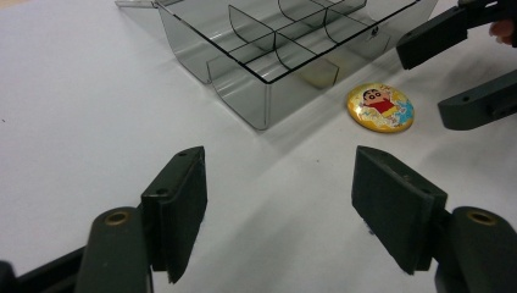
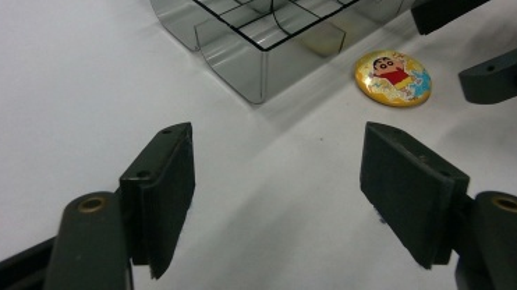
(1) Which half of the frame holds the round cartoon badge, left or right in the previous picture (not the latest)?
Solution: Right
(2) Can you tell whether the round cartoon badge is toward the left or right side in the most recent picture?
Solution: Right
